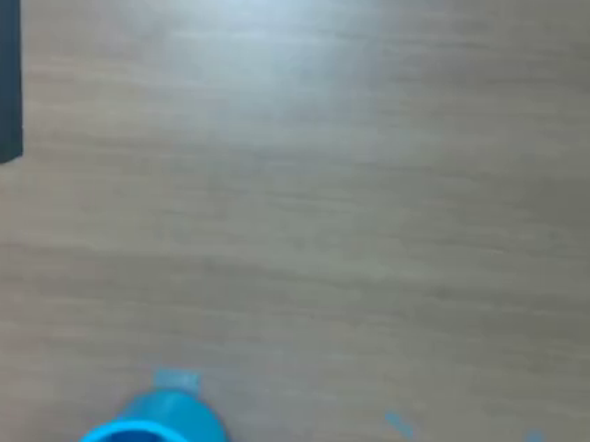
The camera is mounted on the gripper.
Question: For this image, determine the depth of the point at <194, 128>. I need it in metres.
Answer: 0.563

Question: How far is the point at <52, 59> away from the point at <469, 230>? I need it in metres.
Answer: 0.293

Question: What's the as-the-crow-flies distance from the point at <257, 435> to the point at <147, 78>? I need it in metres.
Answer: 0.257

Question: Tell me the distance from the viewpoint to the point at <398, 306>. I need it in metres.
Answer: 0.569

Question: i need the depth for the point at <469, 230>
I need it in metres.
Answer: 0.553

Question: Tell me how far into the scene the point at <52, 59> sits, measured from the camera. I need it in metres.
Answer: 0.565

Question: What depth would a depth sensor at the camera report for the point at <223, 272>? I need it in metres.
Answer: 0.579

